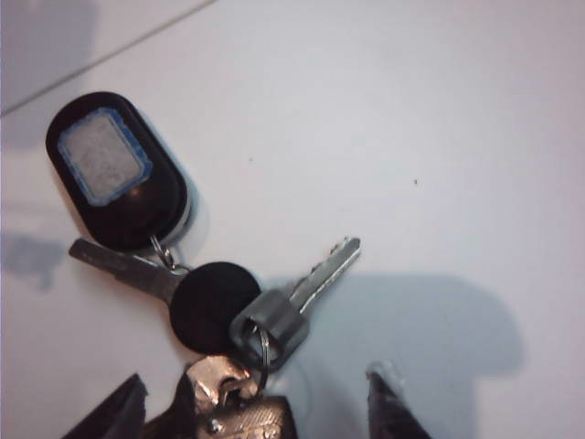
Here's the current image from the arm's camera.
fingertip-to-key fob at pixel (126, 187) distance: 7.8 centimetres
